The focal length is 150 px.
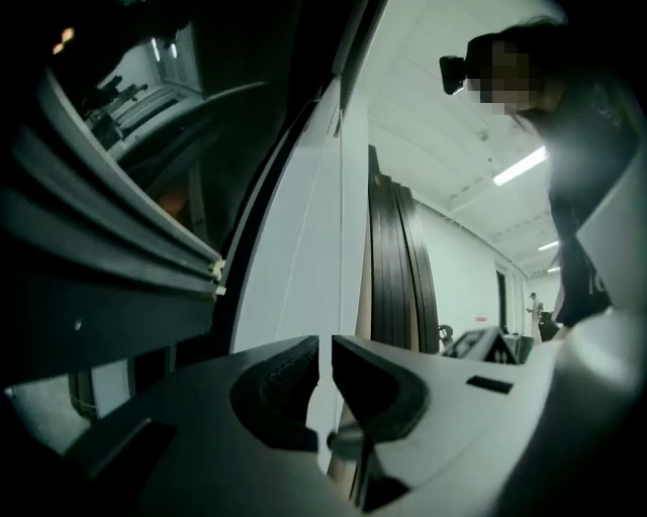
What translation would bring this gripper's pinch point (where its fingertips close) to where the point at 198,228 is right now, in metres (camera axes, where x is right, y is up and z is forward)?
(-0.170, 0.093, 0.052)

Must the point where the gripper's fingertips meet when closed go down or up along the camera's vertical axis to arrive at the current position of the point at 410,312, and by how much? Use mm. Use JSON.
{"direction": "down", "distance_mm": 165}

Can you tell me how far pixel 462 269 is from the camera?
186.3 centimetres

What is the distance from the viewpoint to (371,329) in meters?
0.397

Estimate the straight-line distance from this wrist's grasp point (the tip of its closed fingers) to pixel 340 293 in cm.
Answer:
22.8

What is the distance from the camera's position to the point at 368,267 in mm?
440

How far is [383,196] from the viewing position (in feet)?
2.212

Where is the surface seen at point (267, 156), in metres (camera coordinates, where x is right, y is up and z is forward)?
(-0.131, 0.237, 0.297)

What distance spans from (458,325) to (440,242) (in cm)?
117.2

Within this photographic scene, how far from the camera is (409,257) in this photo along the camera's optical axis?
61.8 cm

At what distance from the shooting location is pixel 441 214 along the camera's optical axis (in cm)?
203.7

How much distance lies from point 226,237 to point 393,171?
2.136 m

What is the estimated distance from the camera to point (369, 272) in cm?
43.7

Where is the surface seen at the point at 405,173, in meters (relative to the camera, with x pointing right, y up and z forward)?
(1.058, 1.129, 1.702)

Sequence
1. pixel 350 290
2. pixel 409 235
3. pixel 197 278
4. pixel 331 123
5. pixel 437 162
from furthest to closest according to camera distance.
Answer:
1. pixel 437 162
2. pixel 409 235
3. pixel 331 123
4. pixel 350 290
5. pixel 197 278

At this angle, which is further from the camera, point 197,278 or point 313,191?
point 313,191

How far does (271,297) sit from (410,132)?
1963 mm

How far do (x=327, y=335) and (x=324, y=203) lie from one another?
0.319 meters

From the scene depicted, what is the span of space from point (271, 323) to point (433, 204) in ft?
8.428

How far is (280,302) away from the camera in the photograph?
299 millimetres

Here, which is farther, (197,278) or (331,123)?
(331,123)

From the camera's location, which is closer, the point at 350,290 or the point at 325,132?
the point at 350,290

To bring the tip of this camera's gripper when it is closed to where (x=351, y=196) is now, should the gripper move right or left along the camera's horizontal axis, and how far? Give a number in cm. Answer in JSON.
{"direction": "right", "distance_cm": 6.7}

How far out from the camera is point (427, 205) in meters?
1.927

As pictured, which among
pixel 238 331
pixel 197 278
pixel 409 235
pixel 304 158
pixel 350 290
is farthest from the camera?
pixel 409 235

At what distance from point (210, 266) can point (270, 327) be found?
16.4 centimetres

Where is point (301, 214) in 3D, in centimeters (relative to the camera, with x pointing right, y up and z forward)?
(-5.6, 10.9, 36.0)
